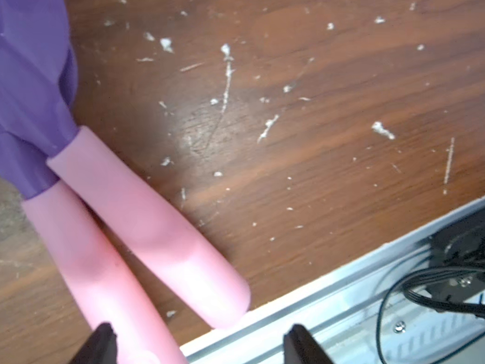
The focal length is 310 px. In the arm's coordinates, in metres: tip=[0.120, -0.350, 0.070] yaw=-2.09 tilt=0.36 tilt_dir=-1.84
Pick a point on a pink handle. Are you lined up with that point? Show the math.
Pink handle: pixel (99, 275)
Where the gripper would land: (172, 257)
Offset right in the image ~ -0.027 m
Offset up in the image ~ -0.003 m
Image right, in the arm's axes = (cos(yaw), sin(yaw)) = (cos(-2.09), sin(-2.09)) = (-0.496, -0.868)
Image up, in the arm's axes = (-sin(yaw), cos(yaw)) = (0.868, -0.496)
Move = offset right * image right + offset up * image up = -0.027 * (-0.496, -0.868) + (-0.003) * (0.868, -0.496) = (0.011, 0.025) m
New position = tip + move = (0.120, -0.350) + (0.011, 0.025) = (0.131, -0.325) m
Length of the move = sqrt(0.011**2 + 0.025**2) = 0.027 m
Lined up (within 0.02 m)? 0.027 >= 0.02, so no
